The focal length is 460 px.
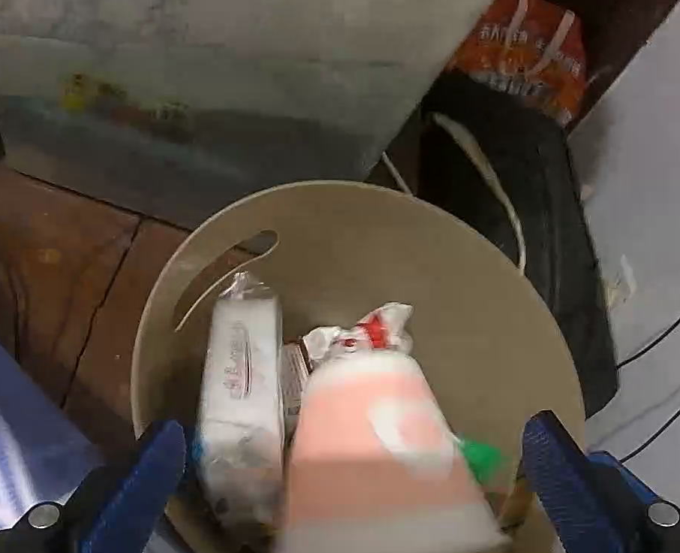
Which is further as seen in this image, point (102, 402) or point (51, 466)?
point (102, 402)

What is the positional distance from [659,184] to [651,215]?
0.207 feet

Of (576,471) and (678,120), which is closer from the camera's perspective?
(576,471)

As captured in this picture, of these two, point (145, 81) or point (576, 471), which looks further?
point (145, 81)

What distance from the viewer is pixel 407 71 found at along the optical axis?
11.33 inches

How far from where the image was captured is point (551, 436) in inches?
3.63

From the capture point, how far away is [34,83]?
0.974ft

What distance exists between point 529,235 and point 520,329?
1.256 feet

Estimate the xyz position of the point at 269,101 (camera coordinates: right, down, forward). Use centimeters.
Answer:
(-5.0, -12.3, 30.6)

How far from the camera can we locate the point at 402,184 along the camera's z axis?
0.583m

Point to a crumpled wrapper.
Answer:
(362, 333)

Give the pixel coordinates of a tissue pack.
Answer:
(242,397)

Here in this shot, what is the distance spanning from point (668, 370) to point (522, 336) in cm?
54.9

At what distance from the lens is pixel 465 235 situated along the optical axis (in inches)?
10.03

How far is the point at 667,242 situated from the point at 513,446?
0.660 meters

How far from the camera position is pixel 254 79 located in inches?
11.41

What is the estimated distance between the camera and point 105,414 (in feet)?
1.109

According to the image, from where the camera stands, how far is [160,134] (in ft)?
1.107

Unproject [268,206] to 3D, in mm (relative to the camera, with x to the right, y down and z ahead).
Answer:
(-35, -34, 223)

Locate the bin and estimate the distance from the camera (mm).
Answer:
(369,239), 263 mm

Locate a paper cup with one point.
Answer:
(384, 472)
